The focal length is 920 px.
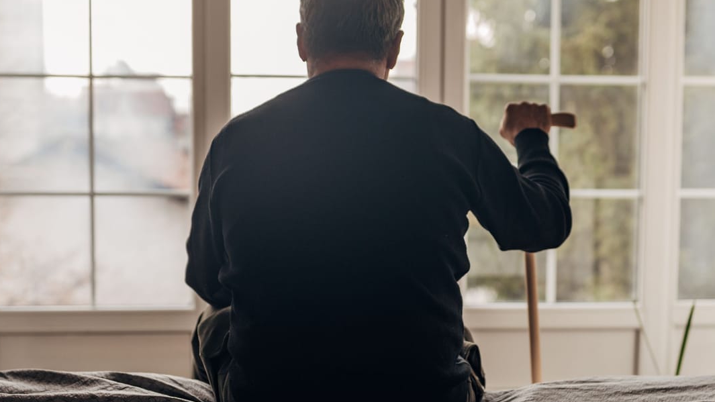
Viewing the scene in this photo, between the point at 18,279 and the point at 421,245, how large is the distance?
2365 mm

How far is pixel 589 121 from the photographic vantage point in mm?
3489

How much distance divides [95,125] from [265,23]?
28.3 inches

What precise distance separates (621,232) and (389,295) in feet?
7.48

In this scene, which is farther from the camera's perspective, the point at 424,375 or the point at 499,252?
the point at 499,252

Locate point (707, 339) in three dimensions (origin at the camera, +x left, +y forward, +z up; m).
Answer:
(-1.34, 3.50, -0.53)

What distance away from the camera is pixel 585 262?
349 centimetres

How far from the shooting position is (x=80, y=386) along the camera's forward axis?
1.66m

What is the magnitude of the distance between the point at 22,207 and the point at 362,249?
231 cm

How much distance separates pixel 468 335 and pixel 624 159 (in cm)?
181

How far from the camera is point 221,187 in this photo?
1526mm

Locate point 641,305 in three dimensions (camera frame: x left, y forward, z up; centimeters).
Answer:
(-108, 348, -40)

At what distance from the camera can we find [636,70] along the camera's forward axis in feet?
11.4

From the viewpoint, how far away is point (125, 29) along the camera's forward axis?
337 cm

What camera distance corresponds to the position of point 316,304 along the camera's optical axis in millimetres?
1432

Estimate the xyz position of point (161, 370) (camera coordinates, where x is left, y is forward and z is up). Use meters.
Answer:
(0.72, 3.37, -0.62)

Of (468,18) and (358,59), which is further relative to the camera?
(468,18)

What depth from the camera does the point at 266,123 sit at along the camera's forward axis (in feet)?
4.98

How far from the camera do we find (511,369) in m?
3.43

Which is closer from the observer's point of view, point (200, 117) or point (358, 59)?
point (358, 59)

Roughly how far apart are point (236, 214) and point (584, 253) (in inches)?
89.8
